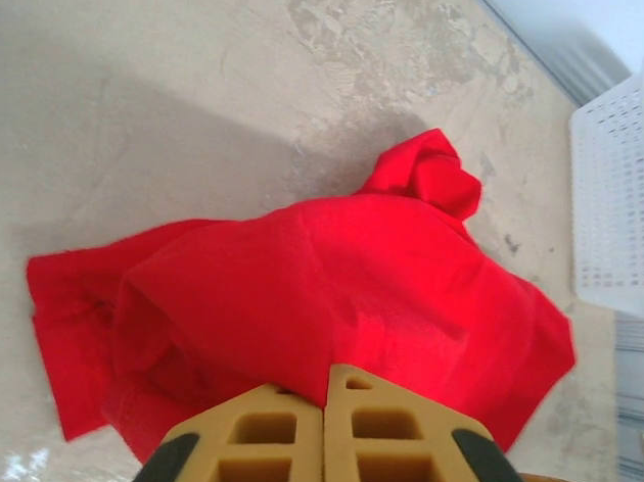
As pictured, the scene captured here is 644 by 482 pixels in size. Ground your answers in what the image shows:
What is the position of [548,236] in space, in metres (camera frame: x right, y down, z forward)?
(0.292, -0.006, 0.512)

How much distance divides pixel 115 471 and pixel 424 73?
396 mm

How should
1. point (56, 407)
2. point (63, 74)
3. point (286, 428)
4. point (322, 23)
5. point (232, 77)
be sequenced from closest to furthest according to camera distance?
point (286, 428), point (56, 407), point (63, 74), point (232, 77), point (322, 23)

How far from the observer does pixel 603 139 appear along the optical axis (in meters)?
0.53

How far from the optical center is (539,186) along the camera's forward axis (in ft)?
1.67

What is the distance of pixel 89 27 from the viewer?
0.693 feet

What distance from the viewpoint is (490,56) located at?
46.9 centimetres

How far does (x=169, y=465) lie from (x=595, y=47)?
795 millimetres

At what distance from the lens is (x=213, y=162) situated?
9.73 inches

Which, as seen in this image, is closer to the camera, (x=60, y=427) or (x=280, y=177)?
(x=60, y=427)

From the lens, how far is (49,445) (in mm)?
184

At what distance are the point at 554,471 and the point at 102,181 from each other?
555 millimetres

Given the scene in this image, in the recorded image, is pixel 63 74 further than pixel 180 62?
No

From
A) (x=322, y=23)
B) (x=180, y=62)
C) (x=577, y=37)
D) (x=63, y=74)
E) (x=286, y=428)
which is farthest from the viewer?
(x=577, y=37)

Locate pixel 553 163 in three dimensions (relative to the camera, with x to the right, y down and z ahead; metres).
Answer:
(0.318, -0.106, 0.544)

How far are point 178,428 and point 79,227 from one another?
171mm

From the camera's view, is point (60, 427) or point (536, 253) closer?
point (60, 427)

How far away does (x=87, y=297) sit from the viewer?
7.40 inches

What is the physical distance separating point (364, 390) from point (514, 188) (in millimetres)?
459

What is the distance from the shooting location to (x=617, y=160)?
1.645ft

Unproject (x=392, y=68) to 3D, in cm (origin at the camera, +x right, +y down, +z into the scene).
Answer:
(6.3, -15.6, 35.9)

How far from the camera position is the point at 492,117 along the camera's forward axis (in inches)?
17.97

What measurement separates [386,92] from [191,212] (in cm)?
21.2
